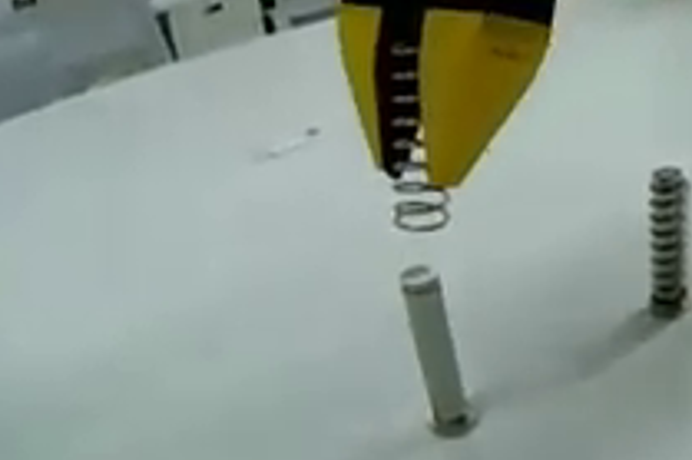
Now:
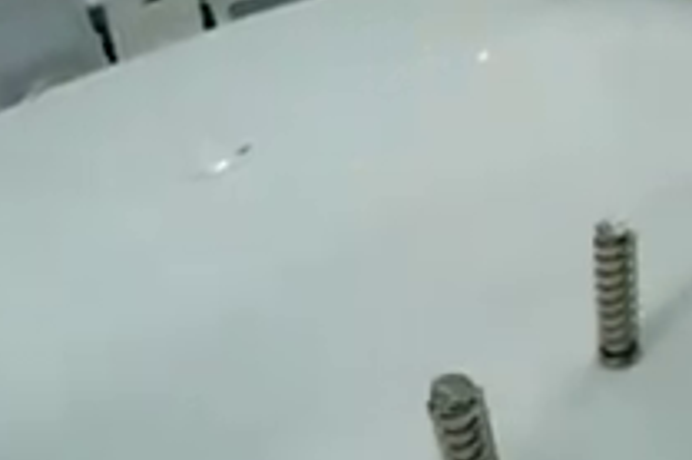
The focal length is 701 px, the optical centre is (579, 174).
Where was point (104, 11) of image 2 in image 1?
[167, 17]
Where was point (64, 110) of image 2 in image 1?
[131, 98]
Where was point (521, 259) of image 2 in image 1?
[579, 227]
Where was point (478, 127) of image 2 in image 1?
[540, 118]
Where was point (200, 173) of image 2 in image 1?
[269, 152]
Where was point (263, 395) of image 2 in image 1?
[325, 334]
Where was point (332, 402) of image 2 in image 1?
[393, 340]
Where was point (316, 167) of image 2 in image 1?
hidden
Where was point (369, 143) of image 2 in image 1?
hidden
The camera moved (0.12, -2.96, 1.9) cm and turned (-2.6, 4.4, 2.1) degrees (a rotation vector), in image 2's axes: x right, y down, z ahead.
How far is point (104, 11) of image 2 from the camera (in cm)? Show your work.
In image 1: (167, 17)
Lens distortion: too large to triangulate
Estimated depth ≈ 227.0 cm
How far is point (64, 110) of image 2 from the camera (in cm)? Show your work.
In image 1: (131, 98)
Lens distortion: too large to triangulate
Estimated depth ≈ 69.1 cm
